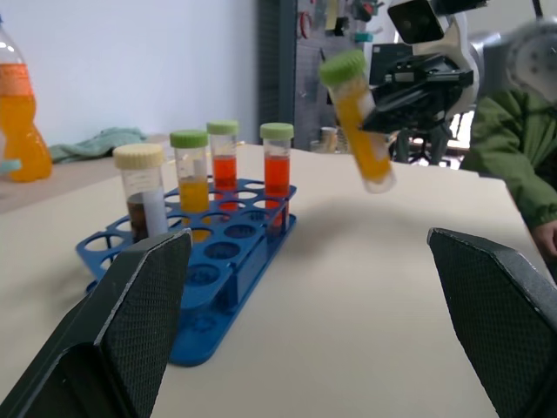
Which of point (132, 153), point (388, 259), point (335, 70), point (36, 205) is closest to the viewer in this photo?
point (132, 153)

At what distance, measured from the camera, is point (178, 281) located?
9.1 cm

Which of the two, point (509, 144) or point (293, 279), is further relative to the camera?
point (509, 144)

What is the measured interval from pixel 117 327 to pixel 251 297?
0.723 feet

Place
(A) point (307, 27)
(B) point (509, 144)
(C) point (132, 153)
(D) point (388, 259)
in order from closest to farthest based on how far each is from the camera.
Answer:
1. (C) point (132, 153)
2. (D) point (388, 259)
3. (B) point (509, 144)
4. (A) point (307, 27)

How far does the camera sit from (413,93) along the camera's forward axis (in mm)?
285

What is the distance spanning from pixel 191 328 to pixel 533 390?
20.9 centimetres

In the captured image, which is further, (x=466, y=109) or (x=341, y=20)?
(x=341, y=20)

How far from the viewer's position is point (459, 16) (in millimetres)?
289

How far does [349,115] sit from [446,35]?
0.107 m

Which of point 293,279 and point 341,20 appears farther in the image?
point 341,20

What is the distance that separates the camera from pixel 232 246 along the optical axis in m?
0.267

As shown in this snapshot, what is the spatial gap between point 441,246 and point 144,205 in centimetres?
20.8

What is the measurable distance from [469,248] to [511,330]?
2.1 centimetres

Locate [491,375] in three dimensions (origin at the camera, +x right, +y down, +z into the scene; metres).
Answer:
(0.045, 0.035, 0.072)

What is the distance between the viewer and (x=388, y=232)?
39.2 cm

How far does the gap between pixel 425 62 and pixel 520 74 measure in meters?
0.107

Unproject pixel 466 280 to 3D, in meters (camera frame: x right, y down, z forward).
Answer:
(0.045, 0.017, 0.082)

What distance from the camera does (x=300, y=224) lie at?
410 millimetres

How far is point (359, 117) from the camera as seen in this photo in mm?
298

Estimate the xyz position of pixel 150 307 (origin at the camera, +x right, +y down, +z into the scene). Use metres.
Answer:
(-0.027, 0.021, 0.073)

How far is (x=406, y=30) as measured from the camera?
0.296 meters

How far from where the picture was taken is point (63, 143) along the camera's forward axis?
2.200 feet
